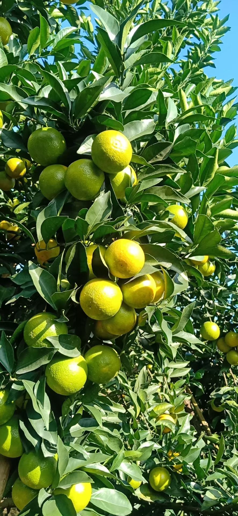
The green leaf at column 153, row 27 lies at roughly 86 cm from the camera.
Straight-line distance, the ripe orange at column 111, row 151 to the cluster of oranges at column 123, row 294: 23 cm.
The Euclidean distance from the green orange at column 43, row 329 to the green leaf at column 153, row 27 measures 52 cm.
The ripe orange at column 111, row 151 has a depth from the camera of 79 cm.
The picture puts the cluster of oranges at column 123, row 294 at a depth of 85 cm.
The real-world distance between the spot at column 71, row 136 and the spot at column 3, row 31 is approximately 51 cm.
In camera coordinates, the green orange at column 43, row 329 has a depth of 78 cm.
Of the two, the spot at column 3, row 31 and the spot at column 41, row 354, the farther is the spot at column 3, row 31.
